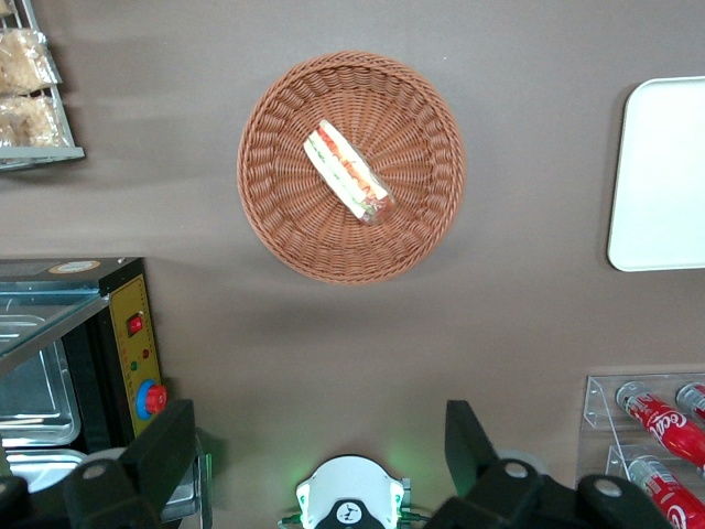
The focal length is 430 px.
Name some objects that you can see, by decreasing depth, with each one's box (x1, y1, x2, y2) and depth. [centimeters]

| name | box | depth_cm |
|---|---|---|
| red soda bottle | [616, 381, 705, 469] | 61.9 |
| white tray | [608, 77, 705, 271] | 61.8 |
| red soda bottle | [628, 456, 705, 529] | 59.5 |
| wicker basket | [238, 52, 465, 284] | 57.2 |
| black toaster oven | [0, 258, 209, 520] | 54.1 |
| packaged bread | [0, 96, 69, 147] | 53.4 |
| packaged bread | [304, 119, 395, 225] | 51.5 |

